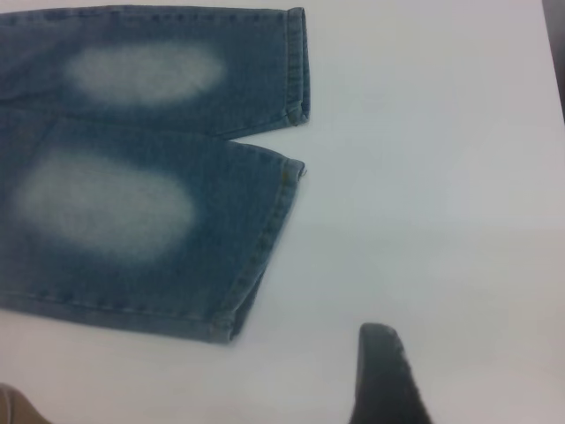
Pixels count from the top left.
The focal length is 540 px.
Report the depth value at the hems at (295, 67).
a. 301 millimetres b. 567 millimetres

b

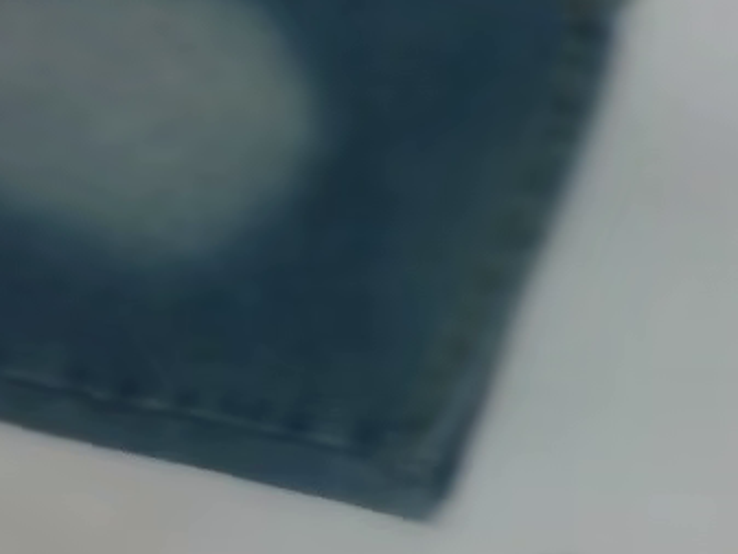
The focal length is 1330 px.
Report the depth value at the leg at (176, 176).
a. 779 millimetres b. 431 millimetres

b

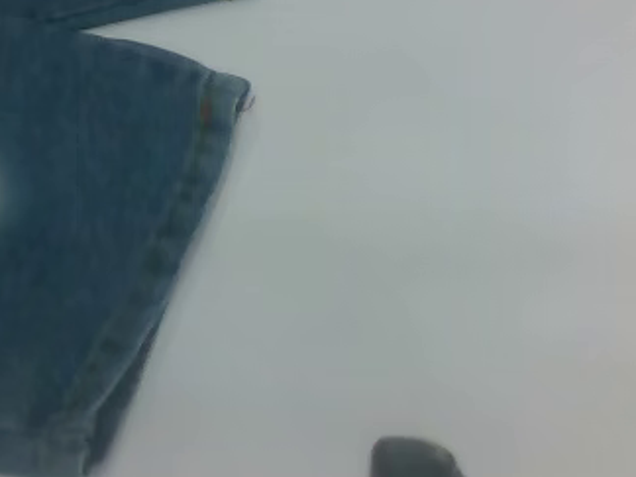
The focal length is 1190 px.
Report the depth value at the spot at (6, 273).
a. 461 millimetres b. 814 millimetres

a

